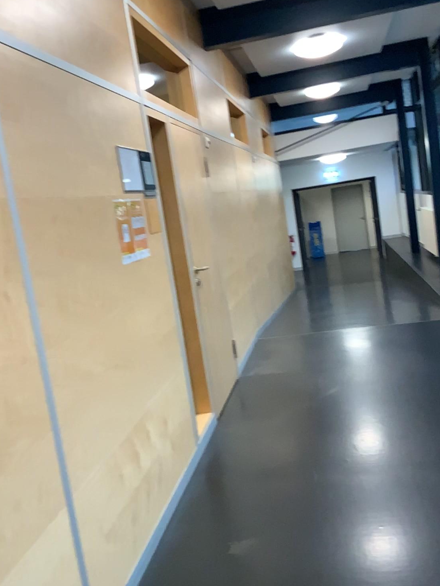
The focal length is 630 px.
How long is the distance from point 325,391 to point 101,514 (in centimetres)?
243

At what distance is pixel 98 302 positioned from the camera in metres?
2.60

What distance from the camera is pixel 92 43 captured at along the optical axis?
2879mm

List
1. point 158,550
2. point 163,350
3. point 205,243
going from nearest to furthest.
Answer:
point 158,550
point 163,350
point 205,243

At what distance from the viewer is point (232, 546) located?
8.76 feet

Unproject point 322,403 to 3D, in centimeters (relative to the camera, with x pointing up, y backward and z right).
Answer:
(-74, -426, 68)

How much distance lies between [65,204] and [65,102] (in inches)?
17.3

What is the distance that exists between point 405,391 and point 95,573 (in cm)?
258

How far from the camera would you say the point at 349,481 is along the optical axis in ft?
10.1

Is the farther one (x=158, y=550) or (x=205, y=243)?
(x=205, y=243)

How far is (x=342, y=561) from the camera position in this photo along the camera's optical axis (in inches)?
96.1

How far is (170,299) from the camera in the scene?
3.76m

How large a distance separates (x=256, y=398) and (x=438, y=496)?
1.93 metres

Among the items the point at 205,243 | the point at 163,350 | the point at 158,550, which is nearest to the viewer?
the point at 158,550

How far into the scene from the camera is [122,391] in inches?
108

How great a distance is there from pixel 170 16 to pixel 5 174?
3109mm

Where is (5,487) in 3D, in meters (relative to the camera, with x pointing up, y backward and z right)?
(-0.53, -1.75, -0.59)

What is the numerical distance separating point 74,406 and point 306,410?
2261mm

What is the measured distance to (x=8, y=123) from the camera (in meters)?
2.01

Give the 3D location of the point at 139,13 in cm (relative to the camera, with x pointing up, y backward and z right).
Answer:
(171, -385, -49)

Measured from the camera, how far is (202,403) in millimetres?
4323

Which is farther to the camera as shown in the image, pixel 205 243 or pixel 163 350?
pixel 205 243
